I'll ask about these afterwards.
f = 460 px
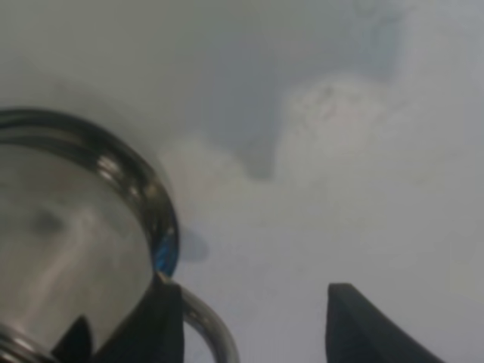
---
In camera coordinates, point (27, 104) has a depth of 7.4in.
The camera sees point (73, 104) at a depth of 7.5in.
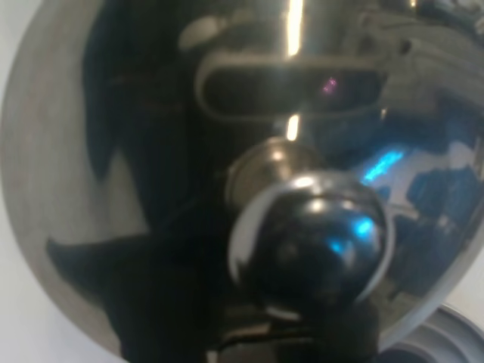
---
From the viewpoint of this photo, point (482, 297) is 9.3in away.
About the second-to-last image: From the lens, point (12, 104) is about 7.4in away.
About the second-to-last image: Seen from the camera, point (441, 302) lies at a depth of 9.4in.
